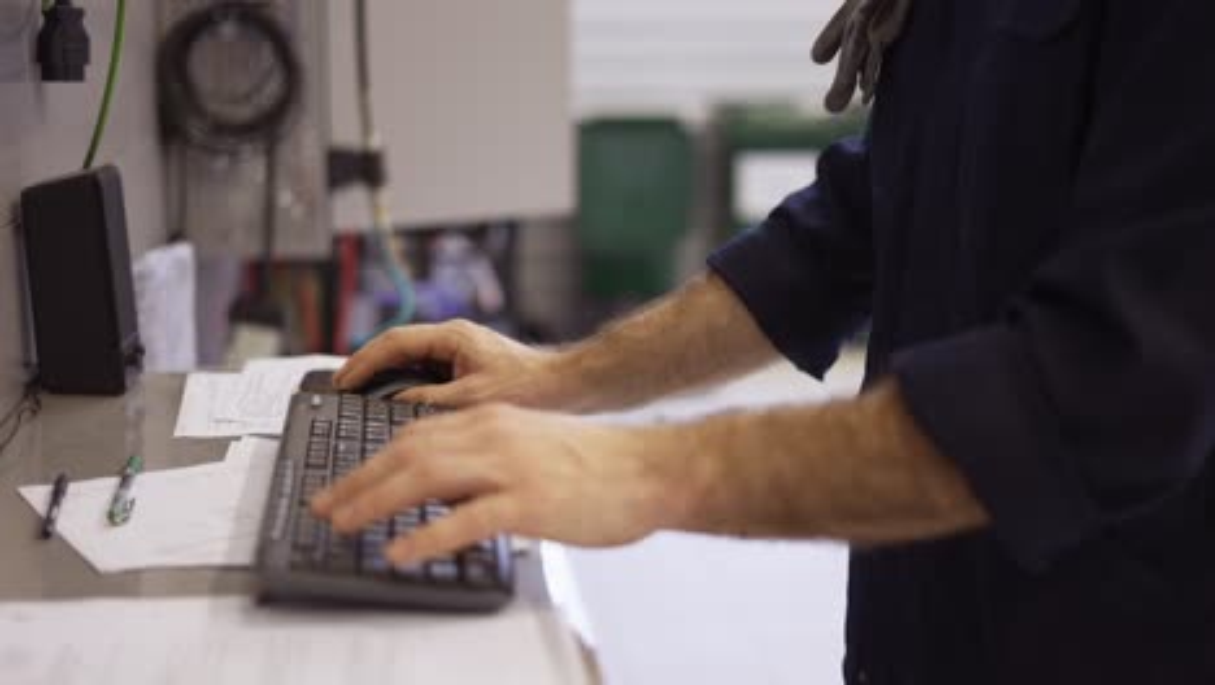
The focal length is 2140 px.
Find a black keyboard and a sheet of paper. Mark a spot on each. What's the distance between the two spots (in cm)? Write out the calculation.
Black keyboard: pixel (362, 556), depth ≈ 115.8 cm
Sheet of paper: pixel (172, 515), depth ≈ 130.8 cm
Gap across the image ≈ 13.3 cm
Depth gap = 130.8 - 115.8 = 15.0 cm
Distance = sqrt(gap across the image^2 + depth gap^2) = sqrt(13.3^2 + 15.0^2) = 20.0 cm
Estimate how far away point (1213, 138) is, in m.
1.092
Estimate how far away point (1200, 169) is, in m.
1.096
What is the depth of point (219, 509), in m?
1.315
